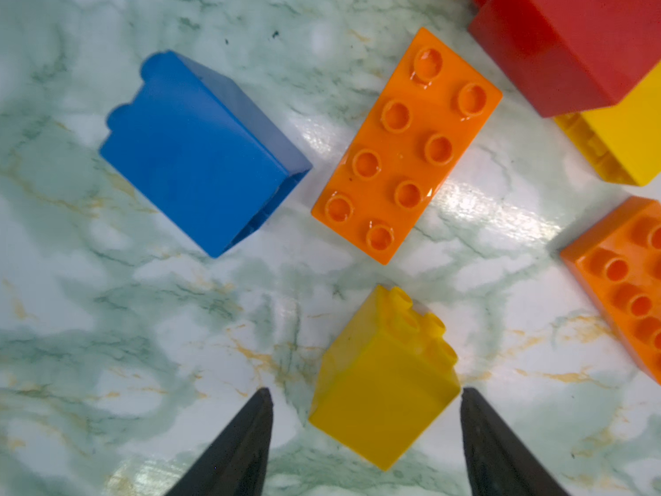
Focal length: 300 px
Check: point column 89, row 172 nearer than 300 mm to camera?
Yes.
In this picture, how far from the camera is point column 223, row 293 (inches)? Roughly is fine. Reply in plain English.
The estimated depth of point column 223, row 293 from the camera is 5 in.
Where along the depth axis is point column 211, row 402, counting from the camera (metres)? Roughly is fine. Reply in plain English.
From the viewpoint of this photo, point column 211, row 402 is 0.14 m away.
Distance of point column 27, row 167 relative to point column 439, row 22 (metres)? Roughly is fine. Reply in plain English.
In the real scene, point column 439, row 22 and point column 27, row 167 are separated by 0.15 m, point to point.
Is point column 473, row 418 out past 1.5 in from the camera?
Yes.
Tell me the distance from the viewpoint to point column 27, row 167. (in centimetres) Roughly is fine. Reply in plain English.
From where the picture was taken, point column 27, row 167 is about 12 cm away.
